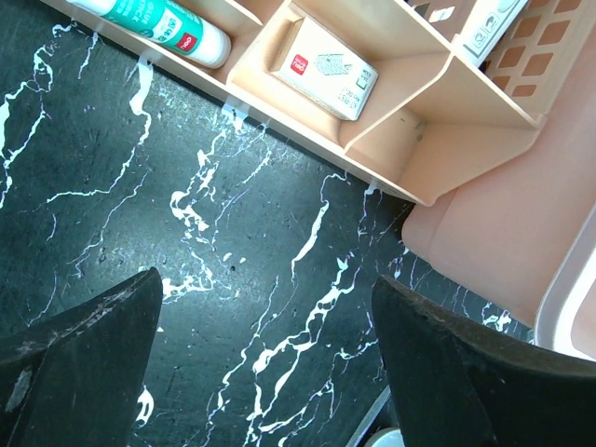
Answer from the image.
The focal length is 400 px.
(1) Find out if the spot at 11,182 is farther than 11 inches from the camera
Solution: No
(2) The spot at 11,182 to the spot at 349,138, how far? Tell me briefly.
Solution: About 7.3 inches.
(3) what is distance between the spot at 582,140 and the spot at 386,187
Tell me briefly.
Solution: About 4.3 inches, straight-line.
(4) What distance is the spot at 582,140 from the camera at? Tell me briefly.
Solution: 8.7 inches or so.
(5) how far away is the spot at 386,187 from the camera in this shot
Tell me briefly.
Solution: It's 11.1 inches away.
